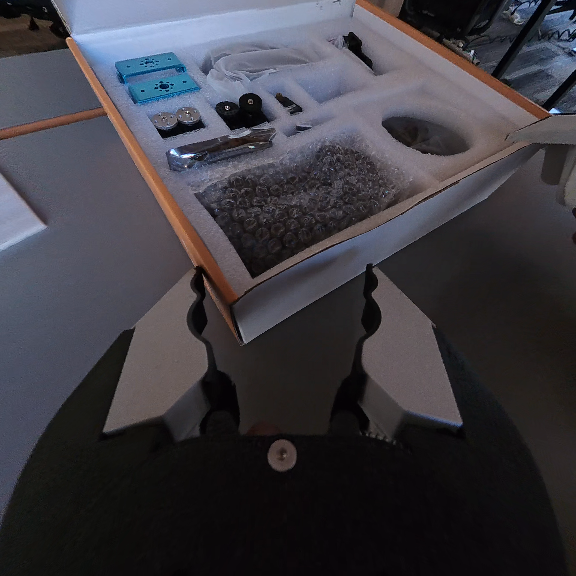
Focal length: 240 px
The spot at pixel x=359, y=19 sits 30.8 centimetres from the camera.
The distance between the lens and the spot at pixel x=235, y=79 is 22.8 centimetres.
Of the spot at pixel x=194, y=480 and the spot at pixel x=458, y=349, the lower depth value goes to the spot at pixel x=194, y=480.
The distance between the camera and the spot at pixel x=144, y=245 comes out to 22.2 centimetres.
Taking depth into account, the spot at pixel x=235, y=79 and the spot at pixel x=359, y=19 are 21.8 centimetres apart.
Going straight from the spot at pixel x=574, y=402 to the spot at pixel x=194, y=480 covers 29.5 centimetres.
